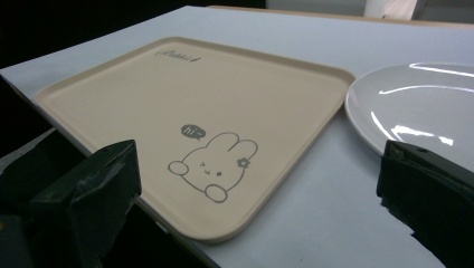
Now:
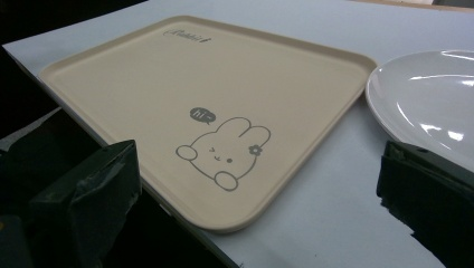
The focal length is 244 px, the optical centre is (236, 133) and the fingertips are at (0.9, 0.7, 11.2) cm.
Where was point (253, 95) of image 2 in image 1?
[240, 110]
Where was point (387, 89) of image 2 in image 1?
[363, 101]
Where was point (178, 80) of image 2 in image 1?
[169, 99]
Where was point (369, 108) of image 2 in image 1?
[348, 119]
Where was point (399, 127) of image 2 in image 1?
[375, 136]
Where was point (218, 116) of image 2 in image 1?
[208, 132]
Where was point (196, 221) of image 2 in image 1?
[187, 233]
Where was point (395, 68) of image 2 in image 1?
[370, 81]
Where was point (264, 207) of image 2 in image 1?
[252, 216]
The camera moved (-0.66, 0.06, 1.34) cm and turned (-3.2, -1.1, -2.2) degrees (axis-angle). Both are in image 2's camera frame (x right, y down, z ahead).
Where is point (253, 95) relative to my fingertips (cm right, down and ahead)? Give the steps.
In image 1: (240, 110)
Lens distortion: small
With the camera's turn undone = (240, 110) rotated by (3.2, 1.1, 2.2) degrees = (246, 96)
Shift in x = 246 - 253 = -7 px, too small to triangulate
Depth by eye: about 26.8 cm
Right of the camera = (x - centre x) * depth / focal length = (253 - 236) * 26.8 / 244 = 1.9 cm
Down from the camera = (y - centre y) * depth / focal length = (95 - 133) * 26.8 / 244 = -4.2 cm
From the fingertips = (right, down, depth) - fingertips = (1.9, -4.2, 26.8) - (0.9, 0.7, 11.2) = (1.0, -4.9, 15.6) cm
Is that point where the fingertips would close? no
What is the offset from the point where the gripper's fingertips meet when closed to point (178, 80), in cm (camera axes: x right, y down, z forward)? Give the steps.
In image 1: (169, 99)
Lens distortion: small
With the camera's turn undone = (169, 99) rotated by (3.2, 1.1, 2.2) degrees = (175, 83)
Shift in x = 175 - 178 = -3 px, too small to triangulate
Depth by eye: about 30.7 cm
Right of the camera = (x - centre x) * depth / focal length = (178 - 236) * 30.7 / 244 = -7.3 cm
Down from the camera = (y - centre y) * depth / focal length = (80 - 133) * 30.7 / 244 = -6.7 cm
From the fingertips = (right, down, depth) - fingertips = (-7.3, -6.7, 30.7) - (0.9, 0.7, 11.2) = (-8.2, -7.4, 19.5) cm
Is that point where the fingertips would close? no
